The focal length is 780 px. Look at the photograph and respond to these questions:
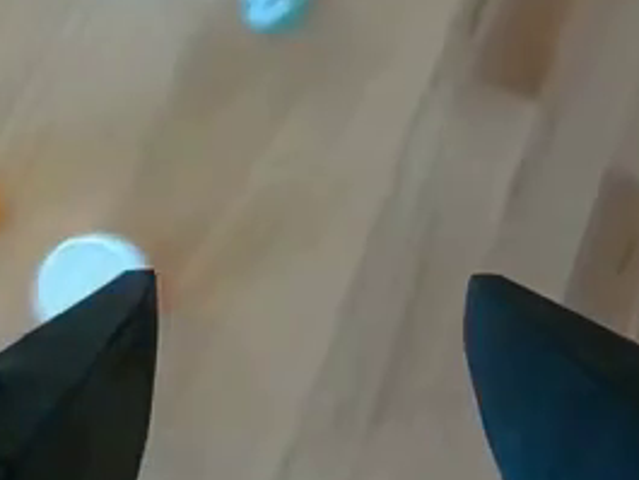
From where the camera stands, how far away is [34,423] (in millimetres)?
64

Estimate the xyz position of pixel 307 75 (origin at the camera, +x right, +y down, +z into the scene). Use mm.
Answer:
(-4, -55, 260)

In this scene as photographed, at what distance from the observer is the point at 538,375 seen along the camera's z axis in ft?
0.290

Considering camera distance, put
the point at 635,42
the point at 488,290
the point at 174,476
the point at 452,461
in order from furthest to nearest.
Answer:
1. the point at 635,42
2. the point at 452,461
3. the point at 174,476
4. the point at 488,290

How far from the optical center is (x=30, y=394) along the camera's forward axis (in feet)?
0.224

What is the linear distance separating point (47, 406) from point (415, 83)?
0.216 metres

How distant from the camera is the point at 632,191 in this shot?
1.389ft

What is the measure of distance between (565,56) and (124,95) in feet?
0.880

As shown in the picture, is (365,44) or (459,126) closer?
(365,44)

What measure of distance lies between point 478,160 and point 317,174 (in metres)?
0.182

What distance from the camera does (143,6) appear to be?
257 mm

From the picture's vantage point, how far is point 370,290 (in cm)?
40.6

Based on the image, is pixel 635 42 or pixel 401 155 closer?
pixel 401 155

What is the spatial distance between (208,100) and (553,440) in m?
0.193

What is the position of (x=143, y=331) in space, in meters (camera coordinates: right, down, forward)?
(-0.021, 0.011, 0.092)

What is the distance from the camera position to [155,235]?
0.822 ft

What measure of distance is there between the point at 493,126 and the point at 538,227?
58 mm

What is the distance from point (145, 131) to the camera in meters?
0.253

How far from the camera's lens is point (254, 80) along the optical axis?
258 mm

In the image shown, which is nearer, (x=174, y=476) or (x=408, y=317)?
(x=174, y=476)

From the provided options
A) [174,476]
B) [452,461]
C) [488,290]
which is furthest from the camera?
[452,461]

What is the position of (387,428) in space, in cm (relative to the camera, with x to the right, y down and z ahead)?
(3.3, 9.3, 40.2)

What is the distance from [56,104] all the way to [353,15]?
0.343 feet
